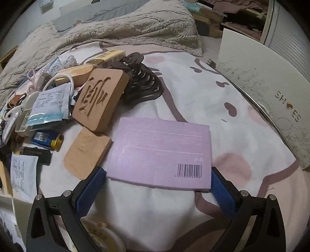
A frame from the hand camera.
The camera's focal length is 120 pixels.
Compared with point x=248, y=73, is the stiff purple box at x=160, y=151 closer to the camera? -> Yes.
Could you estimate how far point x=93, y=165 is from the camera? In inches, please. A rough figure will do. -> 4 in.
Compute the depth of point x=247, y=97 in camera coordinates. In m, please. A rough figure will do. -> 0.17 m.
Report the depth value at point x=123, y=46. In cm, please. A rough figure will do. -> 26 cm.
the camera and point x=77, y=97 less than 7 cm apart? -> No.
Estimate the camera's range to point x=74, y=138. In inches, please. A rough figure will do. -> 5 in.
